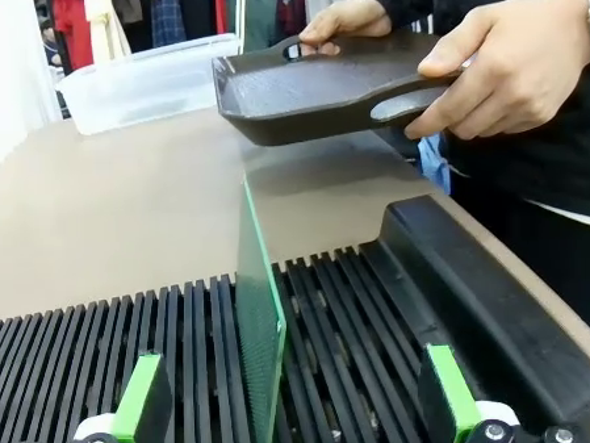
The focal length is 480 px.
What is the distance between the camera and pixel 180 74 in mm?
737

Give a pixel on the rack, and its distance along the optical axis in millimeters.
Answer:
(65, 387), 216 millimeters

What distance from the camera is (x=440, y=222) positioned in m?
0.256

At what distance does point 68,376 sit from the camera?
21.7 centimetres

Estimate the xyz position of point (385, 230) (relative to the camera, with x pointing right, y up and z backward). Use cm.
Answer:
(5.5, -0.5, -28.3)

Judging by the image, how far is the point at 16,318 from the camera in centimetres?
26.7

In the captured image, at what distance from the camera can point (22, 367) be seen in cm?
22.8

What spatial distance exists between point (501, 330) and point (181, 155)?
47.2 centimetres

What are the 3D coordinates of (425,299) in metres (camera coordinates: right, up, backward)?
(0.067, -0.040, -0.235)

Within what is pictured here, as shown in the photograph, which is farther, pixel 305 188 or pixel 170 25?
pixel 170 25

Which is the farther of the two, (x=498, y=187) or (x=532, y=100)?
(x=498, y=187)

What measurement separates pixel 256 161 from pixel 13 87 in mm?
1764

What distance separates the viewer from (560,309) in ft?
0.799

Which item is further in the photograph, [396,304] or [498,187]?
[498,187]

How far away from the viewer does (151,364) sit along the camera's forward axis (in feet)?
0.421

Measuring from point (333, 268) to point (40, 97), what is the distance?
2.224 meters

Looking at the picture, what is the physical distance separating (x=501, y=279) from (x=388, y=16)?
504 mm

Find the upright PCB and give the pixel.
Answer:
(258,322)

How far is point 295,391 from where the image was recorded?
19.7cm
